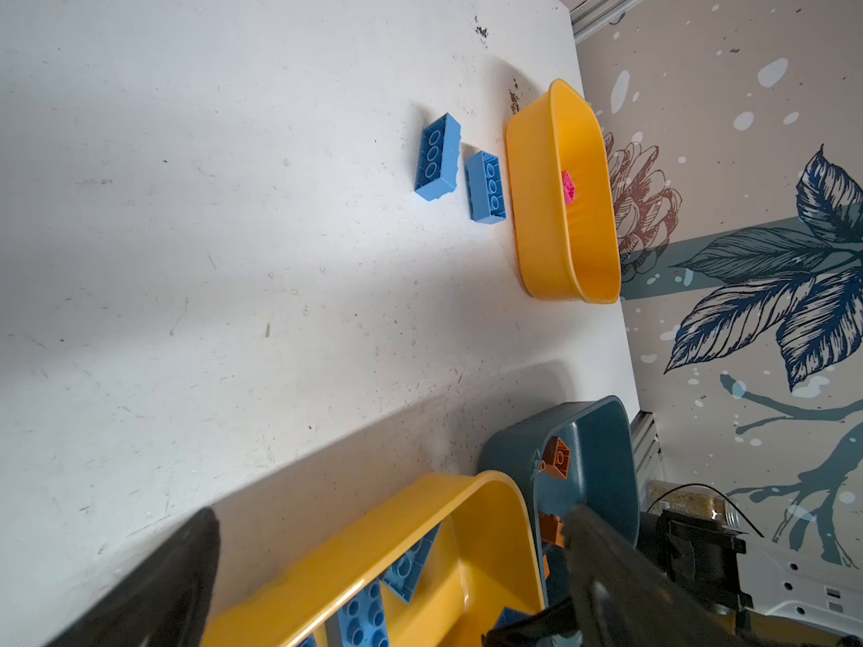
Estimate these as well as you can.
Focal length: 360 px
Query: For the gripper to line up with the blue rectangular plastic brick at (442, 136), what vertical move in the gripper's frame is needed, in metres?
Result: 0.076 meters up
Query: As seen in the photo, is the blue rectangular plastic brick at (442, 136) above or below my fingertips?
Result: above
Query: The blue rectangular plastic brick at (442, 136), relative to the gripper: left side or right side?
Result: right
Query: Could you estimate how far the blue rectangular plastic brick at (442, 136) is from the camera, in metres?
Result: 0.319 meters
